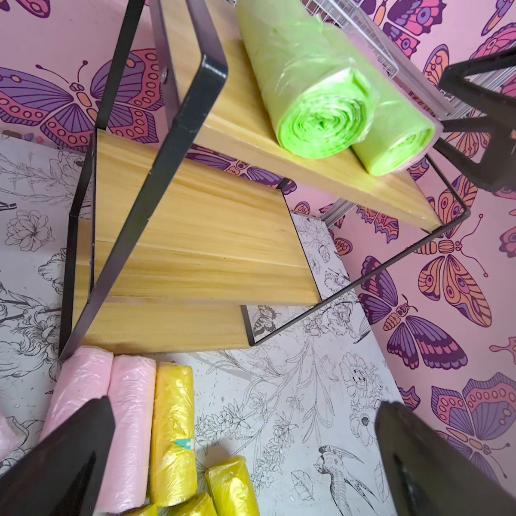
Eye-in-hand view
Looking at the yellow roll located at 173,471, would the green roll located at 319,95 have to come closer to the camera or go farther from it to end up there?
Farther
The green roll located at 319,95 stays put; if you carried the yellow roll located at 173,471 there, would you move it right or left across the image?
Right
Image-space vertical direction needed to move the green roll located at 319,95 onto the yellow roll located at 173,471: up or down?
Down
